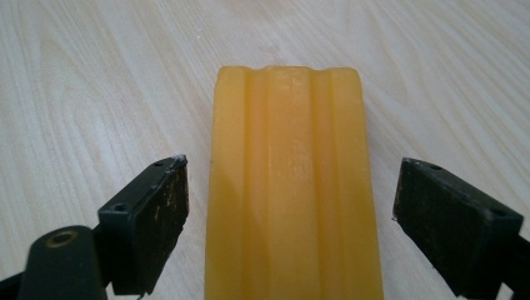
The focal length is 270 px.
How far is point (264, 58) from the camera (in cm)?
16.6
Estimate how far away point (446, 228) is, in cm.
7.0
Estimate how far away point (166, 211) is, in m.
0.077
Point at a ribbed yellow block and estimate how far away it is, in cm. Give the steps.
Position in the image: (291, 234)
Edge pixels: (210, 183), (370, 183)
Size in the image = 370 - 210 = 160 px
Real size: about 6.8 cm
Depth = focal length * real size / size in the image = 270 * 6.8 / 160 = 11.5 cm
